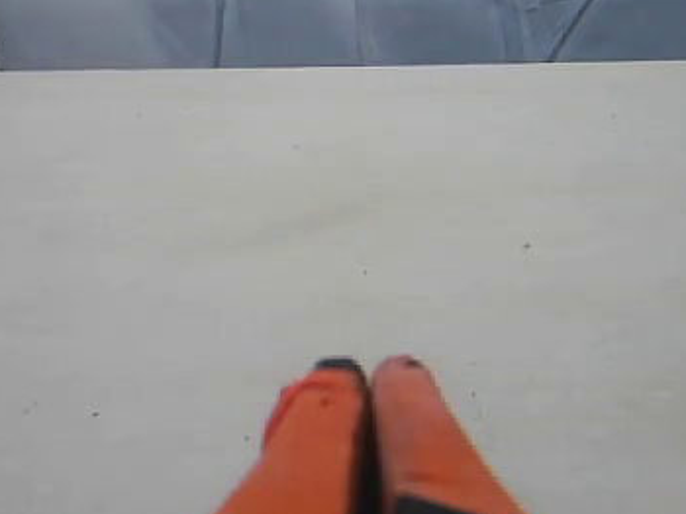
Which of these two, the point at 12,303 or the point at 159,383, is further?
the point at 12,303

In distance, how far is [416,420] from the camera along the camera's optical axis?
10.0 centimetres

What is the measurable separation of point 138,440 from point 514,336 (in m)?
0.167

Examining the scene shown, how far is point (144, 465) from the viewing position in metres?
0.381

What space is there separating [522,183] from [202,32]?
1.224ft

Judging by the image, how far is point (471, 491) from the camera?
0.088 m

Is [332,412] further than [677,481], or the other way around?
[677,481]

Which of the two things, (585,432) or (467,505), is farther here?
(585,432)

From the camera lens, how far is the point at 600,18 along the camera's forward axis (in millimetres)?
806

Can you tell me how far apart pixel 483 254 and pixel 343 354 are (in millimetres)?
102

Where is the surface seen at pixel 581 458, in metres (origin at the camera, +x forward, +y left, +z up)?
(0.375, -0.091, -0.076)

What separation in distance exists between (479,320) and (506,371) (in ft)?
0.117

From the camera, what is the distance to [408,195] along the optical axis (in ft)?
1.761

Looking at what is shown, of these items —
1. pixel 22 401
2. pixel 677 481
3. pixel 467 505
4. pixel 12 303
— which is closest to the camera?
pixel 467 505

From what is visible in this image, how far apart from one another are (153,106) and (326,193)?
16.7cm

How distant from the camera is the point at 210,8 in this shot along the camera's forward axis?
797 millimetres

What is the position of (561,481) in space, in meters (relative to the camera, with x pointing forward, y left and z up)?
(0.366, -0.081, -0.082)

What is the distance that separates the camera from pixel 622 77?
658 millimetres

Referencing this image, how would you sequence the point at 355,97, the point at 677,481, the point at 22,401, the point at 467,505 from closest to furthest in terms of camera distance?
the point at 467,505, the point at 677,481, the point at 22,401, the point at 355,97

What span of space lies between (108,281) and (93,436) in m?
0.105

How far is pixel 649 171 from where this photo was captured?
1.806 feet

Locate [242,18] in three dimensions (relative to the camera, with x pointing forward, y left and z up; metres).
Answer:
(0.804, 0.086, 0.202)

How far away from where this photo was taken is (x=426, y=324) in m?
0.443
